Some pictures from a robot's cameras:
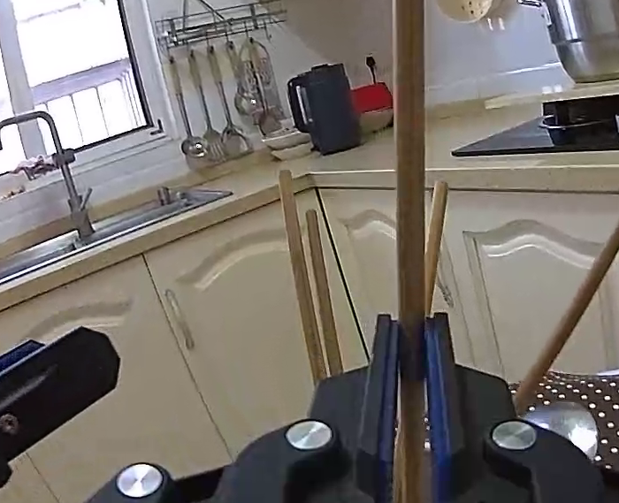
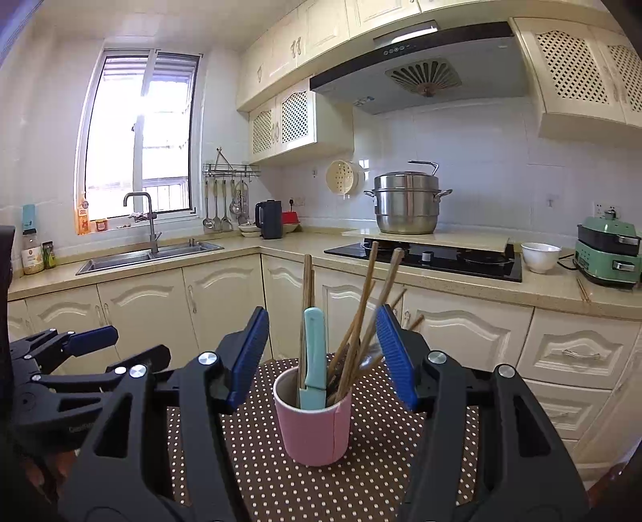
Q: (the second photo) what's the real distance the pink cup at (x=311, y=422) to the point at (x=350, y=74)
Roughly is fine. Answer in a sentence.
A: Going straight from the pink cup at (x=311, y=422) to the point at (x=350, y=74) covers 1.1 m.
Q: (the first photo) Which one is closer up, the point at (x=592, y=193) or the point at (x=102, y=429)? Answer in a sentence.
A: Between the point at (x=592, y=193) and the point at (x=102, y=429), the one closer to the camera is the point at (x=592, y=193).
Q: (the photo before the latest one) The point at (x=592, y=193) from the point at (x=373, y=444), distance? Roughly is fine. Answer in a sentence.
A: Going straight from the point at (x=592, y=193) to the point at (x=373, y=444) covers 0.7 m.
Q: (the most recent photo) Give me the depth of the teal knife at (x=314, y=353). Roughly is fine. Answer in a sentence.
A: The teal knife at (x=314, y=353) sits 0.2 m from the camera.
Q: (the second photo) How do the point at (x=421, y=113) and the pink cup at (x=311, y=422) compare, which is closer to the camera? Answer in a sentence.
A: Of the pink cup at (x=311, y=422) and the point at (x=421, y=113), the one nearer the lens is the pink cup at (x=311, y=422).
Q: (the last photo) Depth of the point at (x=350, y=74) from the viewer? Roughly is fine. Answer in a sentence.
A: Relative to the camera, the point at (x=350, y=74) sits at a depth of 0.8 m.
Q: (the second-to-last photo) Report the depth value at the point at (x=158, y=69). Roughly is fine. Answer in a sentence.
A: The point at (x=158, y=69) has a depth from the camera of 1.7 m.
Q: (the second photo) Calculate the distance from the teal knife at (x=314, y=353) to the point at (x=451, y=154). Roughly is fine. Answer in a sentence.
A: The estimated distance from the point at (x=451, y=154) to the teal knife at (x=314, y=353) is 1.2 m.
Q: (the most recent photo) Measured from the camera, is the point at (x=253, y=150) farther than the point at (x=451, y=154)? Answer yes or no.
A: yes
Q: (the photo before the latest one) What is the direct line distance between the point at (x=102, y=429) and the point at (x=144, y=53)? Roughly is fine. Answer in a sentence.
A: From the point at (x=102, y=429) to the point at (x=144, y=53) it is 1.2 m.
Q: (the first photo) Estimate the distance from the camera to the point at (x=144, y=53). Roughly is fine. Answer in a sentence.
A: The z-distance from the camera to the point at (x=144, y=53) is 1.7 m.
